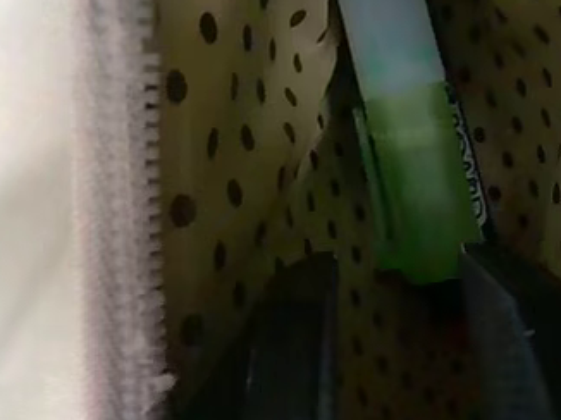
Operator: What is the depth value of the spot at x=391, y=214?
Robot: 12.4 centimetres.
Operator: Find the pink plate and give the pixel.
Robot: No pink plate in view.
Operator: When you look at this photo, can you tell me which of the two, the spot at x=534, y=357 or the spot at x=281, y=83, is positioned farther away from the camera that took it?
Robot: The spot at x=281, y=83.
